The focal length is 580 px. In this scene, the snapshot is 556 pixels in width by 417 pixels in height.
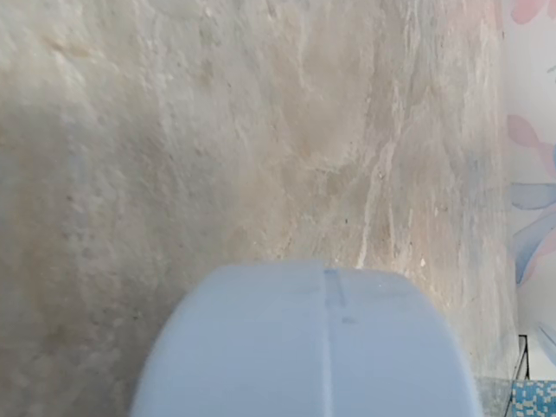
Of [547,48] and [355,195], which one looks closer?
[355,195]

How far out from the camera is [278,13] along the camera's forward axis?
18.3cm

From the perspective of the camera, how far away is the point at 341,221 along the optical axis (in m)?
0.215

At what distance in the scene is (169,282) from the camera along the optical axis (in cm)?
12.9

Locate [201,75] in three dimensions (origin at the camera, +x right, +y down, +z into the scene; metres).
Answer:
(-0.018, -0.030, 0.147)

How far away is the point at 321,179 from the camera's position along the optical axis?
0.665 feet

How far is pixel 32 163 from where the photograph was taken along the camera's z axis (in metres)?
0.101

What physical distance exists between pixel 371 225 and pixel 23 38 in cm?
16.6

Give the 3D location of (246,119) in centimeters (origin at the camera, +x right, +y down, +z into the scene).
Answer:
(-0.8, -2.2, 16.3)

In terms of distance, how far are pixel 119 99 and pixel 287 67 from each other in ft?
0.251

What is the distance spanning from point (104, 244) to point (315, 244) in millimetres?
94

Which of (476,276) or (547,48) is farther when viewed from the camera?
(547,48)

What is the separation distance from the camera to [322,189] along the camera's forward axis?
204mm

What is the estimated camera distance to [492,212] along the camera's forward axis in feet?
1.711

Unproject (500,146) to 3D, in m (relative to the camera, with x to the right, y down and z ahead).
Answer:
(0.230, -0.057, 0.598)

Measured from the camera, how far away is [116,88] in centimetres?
12.0

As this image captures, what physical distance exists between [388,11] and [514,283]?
45.7 centimetres

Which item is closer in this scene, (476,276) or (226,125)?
(226,125)

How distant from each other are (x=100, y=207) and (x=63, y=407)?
36 mm

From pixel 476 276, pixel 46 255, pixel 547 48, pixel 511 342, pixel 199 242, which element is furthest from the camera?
pixel 547 48

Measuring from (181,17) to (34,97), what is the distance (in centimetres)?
4.8

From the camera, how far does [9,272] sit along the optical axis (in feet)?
0.313

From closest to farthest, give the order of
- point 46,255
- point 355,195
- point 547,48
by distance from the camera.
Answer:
1. point 46,255
2. point 355,195
3. point 547,48
